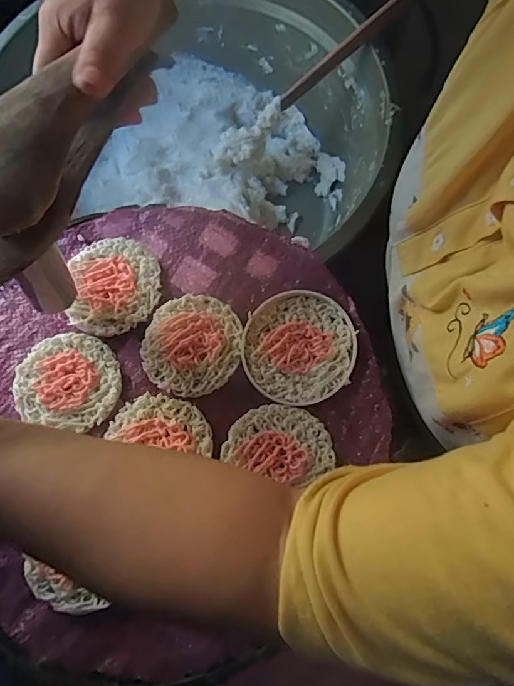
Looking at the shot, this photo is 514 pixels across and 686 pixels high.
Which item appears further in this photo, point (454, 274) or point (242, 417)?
point (242, 417)

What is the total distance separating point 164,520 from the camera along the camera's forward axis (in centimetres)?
20.6

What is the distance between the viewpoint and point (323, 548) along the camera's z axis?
18.8 centimetres

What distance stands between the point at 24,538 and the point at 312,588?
0.129m

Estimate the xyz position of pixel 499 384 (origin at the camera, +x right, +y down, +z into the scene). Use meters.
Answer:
(0.115, 0.020, 0.227)

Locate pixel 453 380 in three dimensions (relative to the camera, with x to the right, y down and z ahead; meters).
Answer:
(0.112, 0.021, 0.271)

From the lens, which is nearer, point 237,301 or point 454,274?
point 454,274

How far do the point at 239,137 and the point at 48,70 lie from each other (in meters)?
0.315

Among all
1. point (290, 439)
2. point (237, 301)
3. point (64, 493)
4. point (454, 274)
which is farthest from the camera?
point (237, 301)

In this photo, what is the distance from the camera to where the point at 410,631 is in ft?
0.560

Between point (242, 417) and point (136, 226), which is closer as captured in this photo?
point (242, 417)

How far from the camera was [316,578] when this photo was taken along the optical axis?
0.610 ft

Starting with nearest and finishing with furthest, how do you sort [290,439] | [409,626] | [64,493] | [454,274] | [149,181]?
1. [409,626]
2. [64,493]
3. [454,274]
4. [290,439]
5. [149,181]

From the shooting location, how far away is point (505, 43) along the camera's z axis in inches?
9.99

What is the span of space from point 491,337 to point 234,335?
18.1cm

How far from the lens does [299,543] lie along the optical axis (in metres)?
0.196

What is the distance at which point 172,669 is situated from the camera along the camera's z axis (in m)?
0.303

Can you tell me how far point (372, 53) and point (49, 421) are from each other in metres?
0.449

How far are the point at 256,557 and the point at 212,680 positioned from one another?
0.547ft

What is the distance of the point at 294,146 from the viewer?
1.957 ft

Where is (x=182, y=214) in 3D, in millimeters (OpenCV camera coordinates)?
(-63, -107, 391)

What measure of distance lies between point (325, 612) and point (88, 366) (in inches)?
9.85

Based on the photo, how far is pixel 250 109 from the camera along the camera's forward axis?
605mm
